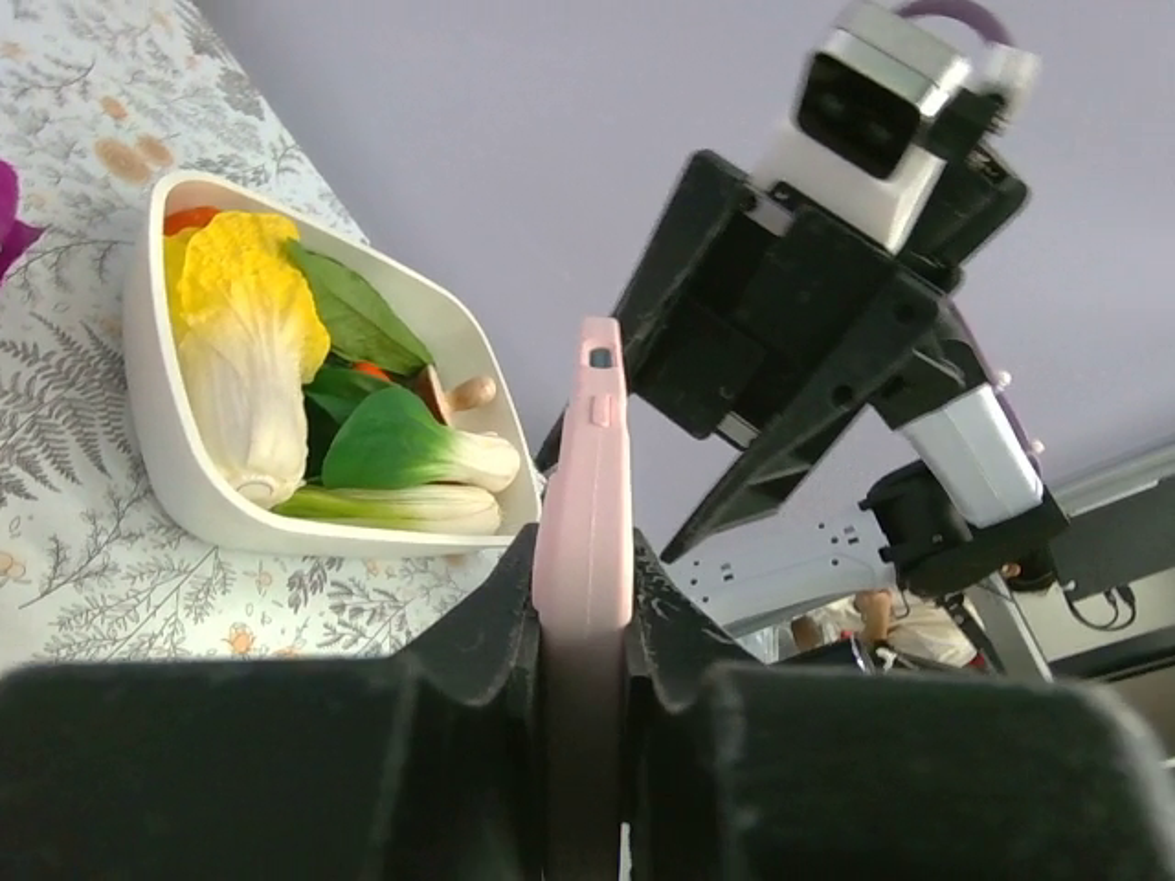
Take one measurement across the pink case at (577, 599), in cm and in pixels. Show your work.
Physical size ≈ 1.3 cm
Edges: (533, 599), (632, 599)
Apparent size = 632 − 533 = 99 px
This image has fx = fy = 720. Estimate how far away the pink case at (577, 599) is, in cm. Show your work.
Distance from the camera = focal length × physical size / apparent size = 720 × 1.3 / 99 = 9.5 cm
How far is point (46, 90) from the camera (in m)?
0.513
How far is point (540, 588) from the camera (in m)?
0.096
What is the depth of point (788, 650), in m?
1.221
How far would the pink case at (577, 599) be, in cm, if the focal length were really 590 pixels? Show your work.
Distance from the camera = focal length × physical size / apparent size = 590 × 1.3 / 99 = 7.7 cm
